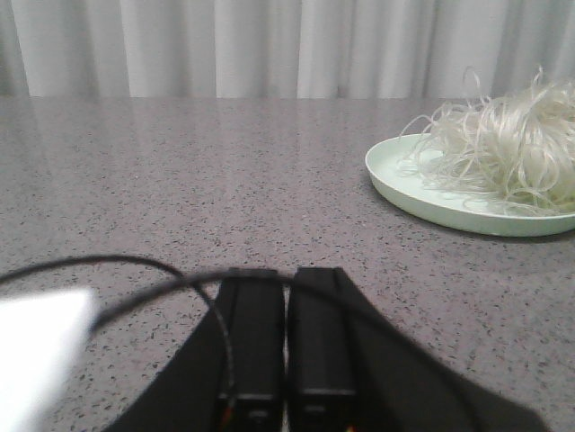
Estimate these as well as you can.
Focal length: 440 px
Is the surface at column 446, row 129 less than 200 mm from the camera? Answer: no
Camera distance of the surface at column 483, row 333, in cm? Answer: 21.7
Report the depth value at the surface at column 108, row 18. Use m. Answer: 0.659
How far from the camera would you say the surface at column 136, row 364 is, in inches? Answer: 7.8
